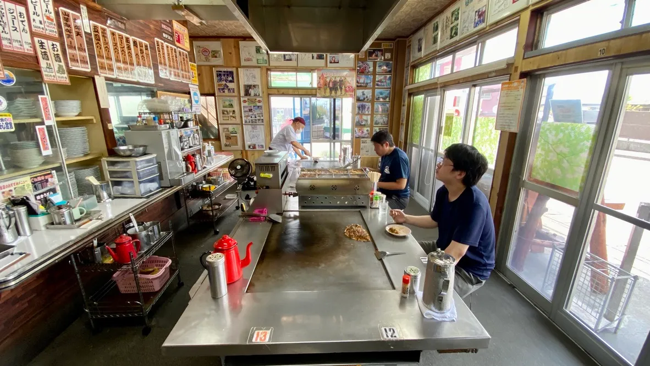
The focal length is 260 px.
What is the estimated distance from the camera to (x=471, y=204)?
155 cm

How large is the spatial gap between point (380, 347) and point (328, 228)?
1000 mm

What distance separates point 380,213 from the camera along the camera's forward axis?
220 cm

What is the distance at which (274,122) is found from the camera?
5.95m

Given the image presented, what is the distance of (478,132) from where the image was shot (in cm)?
331

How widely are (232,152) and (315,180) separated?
14.2 feet

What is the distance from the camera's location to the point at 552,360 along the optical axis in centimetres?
184

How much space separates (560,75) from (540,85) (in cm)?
19

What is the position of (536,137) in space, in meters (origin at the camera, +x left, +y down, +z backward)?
(-1.93, -0.42, -2.40)

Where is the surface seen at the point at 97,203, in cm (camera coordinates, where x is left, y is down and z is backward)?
(204, 18, -236)

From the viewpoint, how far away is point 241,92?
18.2ft

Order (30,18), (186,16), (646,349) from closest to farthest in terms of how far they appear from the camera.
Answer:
(646,349) < (30,18) < (186,16)

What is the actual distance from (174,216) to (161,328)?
78.5 inches

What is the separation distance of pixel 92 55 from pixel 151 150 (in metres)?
0.97

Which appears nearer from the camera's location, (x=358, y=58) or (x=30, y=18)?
(x=30, y=18)

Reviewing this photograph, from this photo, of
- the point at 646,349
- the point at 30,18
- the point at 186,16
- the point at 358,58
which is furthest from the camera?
the point at 358,58

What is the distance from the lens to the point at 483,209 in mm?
1547

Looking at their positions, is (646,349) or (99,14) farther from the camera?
(99,14)

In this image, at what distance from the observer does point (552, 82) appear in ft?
7.26

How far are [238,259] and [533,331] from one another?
2350mm

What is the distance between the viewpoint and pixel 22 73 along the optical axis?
1.96 meters

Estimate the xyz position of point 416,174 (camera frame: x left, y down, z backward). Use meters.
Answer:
(-1.84, -0.17, -5.27)

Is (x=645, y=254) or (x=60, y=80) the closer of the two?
(x=645, y=254)
